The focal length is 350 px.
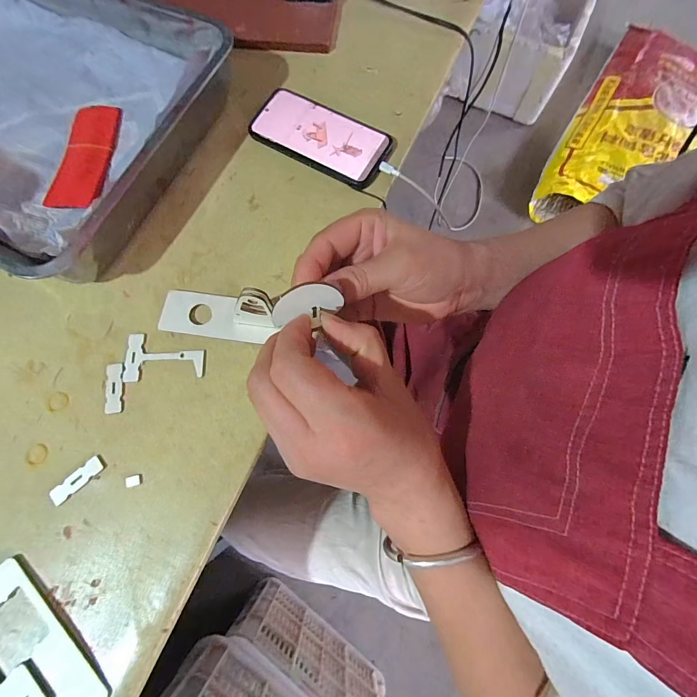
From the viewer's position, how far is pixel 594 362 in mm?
199

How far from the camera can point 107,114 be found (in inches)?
17.08

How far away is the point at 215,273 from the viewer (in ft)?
1.254

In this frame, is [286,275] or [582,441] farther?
[286,275]

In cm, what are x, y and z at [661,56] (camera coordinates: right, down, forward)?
(114.1, -106.2, 128.9)

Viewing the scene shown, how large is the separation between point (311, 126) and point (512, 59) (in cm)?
115.3

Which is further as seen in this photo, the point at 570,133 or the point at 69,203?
the point at 570,133

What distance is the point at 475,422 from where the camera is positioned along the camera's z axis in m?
0.255

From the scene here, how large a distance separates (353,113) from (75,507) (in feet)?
1.682

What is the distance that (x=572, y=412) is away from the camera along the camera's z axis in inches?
7.80

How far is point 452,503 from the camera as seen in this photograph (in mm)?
219

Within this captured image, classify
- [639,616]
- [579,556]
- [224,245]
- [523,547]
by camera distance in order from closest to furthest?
1. [639,616]
2. [579,556]
3. [523,547]
4. [224,245]

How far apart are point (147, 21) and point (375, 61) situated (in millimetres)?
277

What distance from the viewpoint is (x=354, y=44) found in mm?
474

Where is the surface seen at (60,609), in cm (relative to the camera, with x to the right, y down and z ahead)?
(-24.4, 22.1, 30.0)

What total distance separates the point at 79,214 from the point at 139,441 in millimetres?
262

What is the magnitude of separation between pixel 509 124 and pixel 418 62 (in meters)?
1.168

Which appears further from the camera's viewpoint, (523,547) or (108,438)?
(108,438)

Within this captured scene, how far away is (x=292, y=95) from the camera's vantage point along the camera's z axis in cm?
43.4

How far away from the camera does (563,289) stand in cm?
23.1

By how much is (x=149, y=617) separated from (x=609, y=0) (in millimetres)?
2521

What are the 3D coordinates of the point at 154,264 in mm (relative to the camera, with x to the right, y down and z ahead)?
(-212, -91, 386)

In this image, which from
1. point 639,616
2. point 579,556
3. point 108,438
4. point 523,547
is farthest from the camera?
point 108,438
